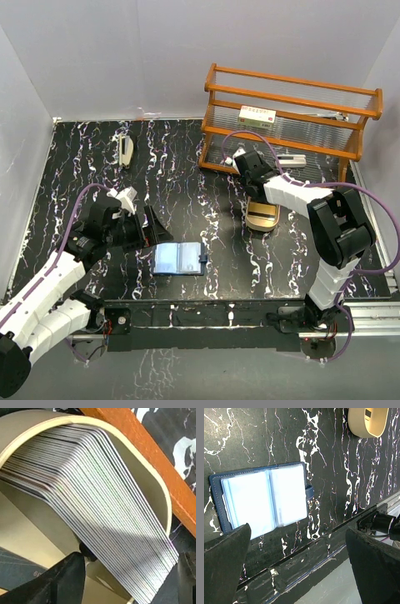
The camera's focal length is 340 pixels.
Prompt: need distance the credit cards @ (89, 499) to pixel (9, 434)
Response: ~3.7 centimetres

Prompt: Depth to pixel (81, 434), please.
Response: ~12.2 centimetres

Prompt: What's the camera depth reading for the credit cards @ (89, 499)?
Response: ~12.8 centimetres

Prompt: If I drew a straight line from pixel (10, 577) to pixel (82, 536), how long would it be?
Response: ~6.5 centimetres

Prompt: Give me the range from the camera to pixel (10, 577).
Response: ~17.8 centimetres

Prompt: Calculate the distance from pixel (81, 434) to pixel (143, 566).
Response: ~6.9 centimetres

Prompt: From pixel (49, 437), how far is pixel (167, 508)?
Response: ~7.5 centimetres

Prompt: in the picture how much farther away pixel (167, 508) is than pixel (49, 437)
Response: ~4.4 centimetres

